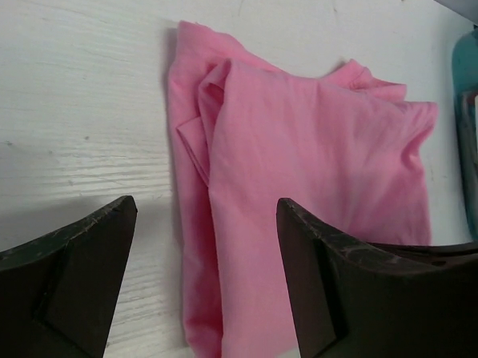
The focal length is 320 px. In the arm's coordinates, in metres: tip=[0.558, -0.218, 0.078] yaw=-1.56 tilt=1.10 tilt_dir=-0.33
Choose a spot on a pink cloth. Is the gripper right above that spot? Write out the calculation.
Pink cloth: pixel (263, 134)
Spot straight below the gripper: (157, 204)
Error right in the picture ≈ 0.056 m
Error up in the picture ≈ 0.044 m
Picture right, in the arm's axes = (cos(yaw), sin(yaw)) = (cos(-1.56), sin(-1.56)) = (0.011, -1.000)
Picture up, in the arm's axes = (-sin(yaw), cos(yaw)) = (1.000, 0.011)
Move = error right · picture right + error up · picture up = 0.056 · (0.011, -1.000) + 0.044 · (1.000, 0.011) = (0.045, -0.056) m
Goal = tip + move = (0.558, -0.218) + (0.045, -0.056) = (0.603, -0.274) m
Length of the move = √(0.045² + (-0.056)²) = 0.072 m
Lined up (within 0.02 m)? 0.072 ≥ 0.02, so no
